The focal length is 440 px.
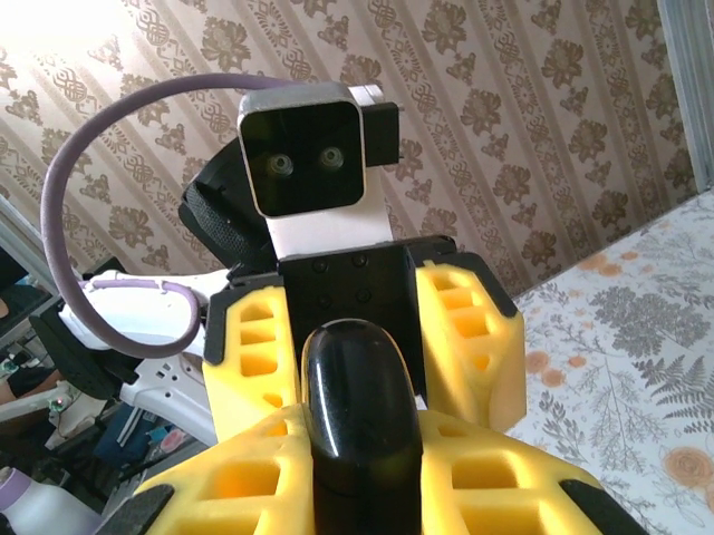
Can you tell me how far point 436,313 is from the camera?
0.450 feet

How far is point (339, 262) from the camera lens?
0.179 metres

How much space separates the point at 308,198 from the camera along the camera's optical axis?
0.162m

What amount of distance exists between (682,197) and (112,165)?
968 millimetres

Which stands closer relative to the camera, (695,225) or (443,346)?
(443,346)

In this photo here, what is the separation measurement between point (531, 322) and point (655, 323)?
165 millimetres

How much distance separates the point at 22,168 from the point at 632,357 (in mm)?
877

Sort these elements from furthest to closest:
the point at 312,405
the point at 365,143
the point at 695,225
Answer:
the point at 695,225 > the point at 365,143 > the point at 312,405

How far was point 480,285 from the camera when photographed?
0.478 feet

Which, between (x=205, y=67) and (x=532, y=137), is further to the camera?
(x=532, y=137)

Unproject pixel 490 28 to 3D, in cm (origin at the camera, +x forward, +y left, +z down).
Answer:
(63.4, -19.1, -35.1)

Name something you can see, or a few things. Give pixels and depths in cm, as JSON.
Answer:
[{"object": "case", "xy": [355, 379], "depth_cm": 7.7}]

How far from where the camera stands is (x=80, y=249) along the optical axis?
2.264ft

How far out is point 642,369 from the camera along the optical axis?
0.516 meters

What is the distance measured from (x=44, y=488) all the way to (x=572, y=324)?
803 millimetres

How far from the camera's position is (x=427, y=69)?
25.48 inches

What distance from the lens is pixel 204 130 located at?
644mm

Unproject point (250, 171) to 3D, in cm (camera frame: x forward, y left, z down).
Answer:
(15.2, 3.8, -3.4)
